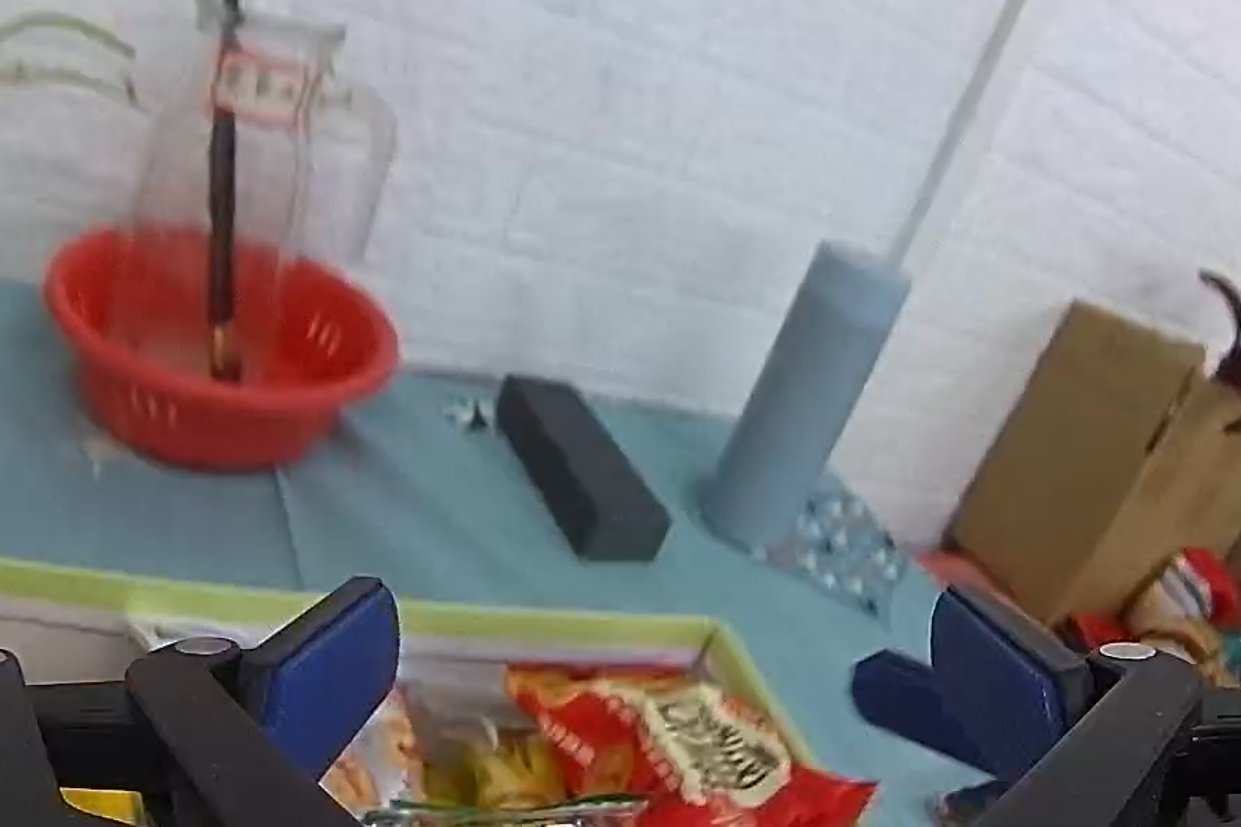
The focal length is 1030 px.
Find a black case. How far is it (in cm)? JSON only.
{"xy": [580, 483], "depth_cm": 55.2}
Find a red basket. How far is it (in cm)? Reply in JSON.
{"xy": [218, 423], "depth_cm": 43.8}
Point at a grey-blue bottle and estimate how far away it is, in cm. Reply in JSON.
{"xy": [808, 401], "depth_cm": 58.9}
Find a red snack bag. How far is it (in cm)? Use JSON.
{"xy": [697, 753], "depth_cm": 28.2}
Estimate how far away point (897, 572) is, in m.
0.660
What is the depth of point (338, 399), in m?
0.458
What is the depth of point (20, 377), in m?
0.453
